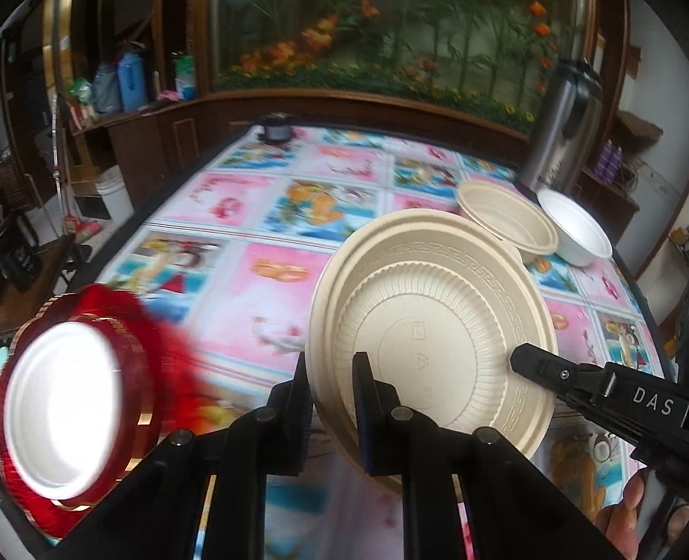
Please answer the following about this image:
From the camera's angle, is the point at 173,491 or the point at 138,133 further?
the point at 138,133

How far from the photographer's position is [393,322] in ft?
0.495

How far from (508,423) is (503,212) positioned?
0.307 meters

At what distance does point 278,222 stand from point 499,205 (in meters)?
0.291

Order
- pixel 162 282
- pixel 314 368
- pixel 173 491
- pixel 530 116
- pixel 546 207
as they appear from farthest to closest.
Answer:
1. pixel 530 116
2. pixel 546 207
3. pixel 162 282
4. pixel 314 368
5. pixel 173 491

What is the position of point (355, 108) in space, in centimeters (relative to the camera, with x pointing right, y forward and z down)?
(5.1, 100.9, -70.6)

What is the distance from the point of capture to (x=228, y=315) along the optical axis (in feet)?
0.691

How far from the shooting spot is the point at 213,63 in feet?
2.987

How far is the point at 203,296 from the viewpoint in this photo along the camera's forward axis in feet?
0.725

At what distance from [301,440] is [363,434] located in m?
0.018

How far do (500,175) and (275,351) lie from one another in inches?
21.14

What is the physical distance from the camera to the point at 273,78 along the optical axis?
96.9cm

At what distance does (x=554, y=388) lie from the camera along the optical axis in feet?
0.350

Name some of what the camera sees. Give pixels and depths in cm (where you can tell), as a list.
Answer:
- red-rimmed white plate (67,412)
- cream ribbed plate (433,325): 15.6 cm
- small dark pot (276,127): 43.7 cm
- white bowl (574,233)
- cream bowl (508,222): 33.8 cm
- steel thermos (561,128)

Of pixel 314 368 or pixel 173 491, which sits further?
pixel 314 368

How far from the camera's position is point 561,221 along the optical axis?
0.349 meters

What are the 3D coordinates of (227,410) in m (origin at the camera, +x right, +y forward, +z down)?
(-0.076, 0.159, 0.085)

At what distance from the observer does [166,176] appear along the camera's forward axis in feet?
3.760
